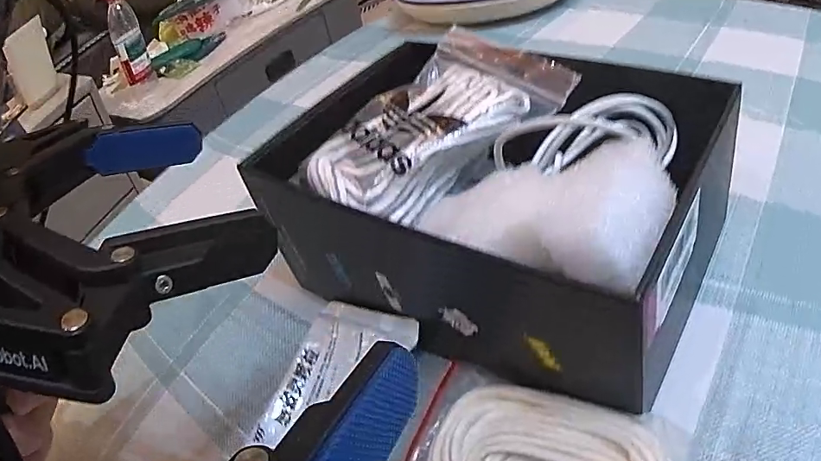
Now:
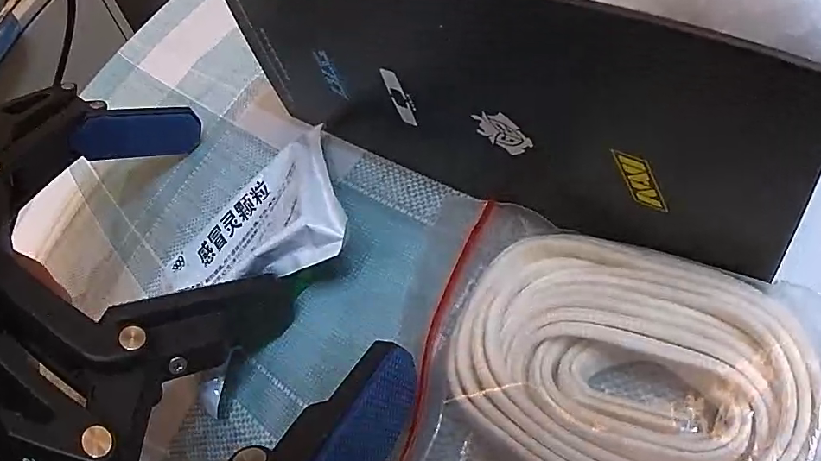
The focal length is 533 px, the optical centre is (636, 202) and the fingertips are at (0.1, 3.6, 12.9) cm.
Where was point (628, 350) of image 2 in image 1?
[543, 460]
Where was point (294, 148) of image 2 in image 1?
[320, 322]
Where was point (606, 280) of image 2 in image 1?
[528, 415]
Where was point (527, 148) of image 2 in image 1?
[474, 331]
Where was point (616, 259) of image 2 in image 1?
[535, 401]
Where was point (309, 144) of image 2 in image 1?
[330, 318]
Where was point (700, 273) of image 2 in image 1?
[590, 410]
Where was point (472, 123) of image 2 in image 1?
[438, 313]
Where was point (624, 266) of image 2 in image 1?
[540, 406]
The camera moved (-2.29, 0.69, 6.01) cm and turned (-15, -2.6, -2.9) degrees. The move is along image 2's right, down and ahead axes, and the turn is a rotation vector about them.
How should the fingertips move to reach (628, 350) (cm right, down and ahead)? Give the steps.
In image 1: (543, 460)
Lens distortion: too large to triangulate
Depth by eye ≈ 9.9 cm
Right of the camera = (x - centre x) · depth / focal length = (628 - 636) · 9.9 / 533 = -0.1 cm
Down from the camera = (y - centre y) · depth / focal length = (350 - 202) · 9.9 / 533 = 2.7 cm
From the fingertips = (right, down, depth) - fingertips = (-0.1, 2.7, 9.9) - (0.1, 3.6, 12.9) = (-0.2, -0.9, -3.0) cm
Between the fingers? maybe
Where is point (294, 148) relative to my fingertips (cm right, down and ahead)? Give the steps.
In image 1: (320, 322)
Lens distortion: too large to triangulate
Depth by eye ≈ 13.9 cm
Right of the camera ≈ -10.6 cm
Down from the camera ≈ -1.7 cm
From the fingertips = (right, down, depth) - fingertips = (-10.6, -1.7, 13.9) - (0.1, 3.6, 12.9) = (-10.7, -5.3, 1.0) cm
Between the fingers? no
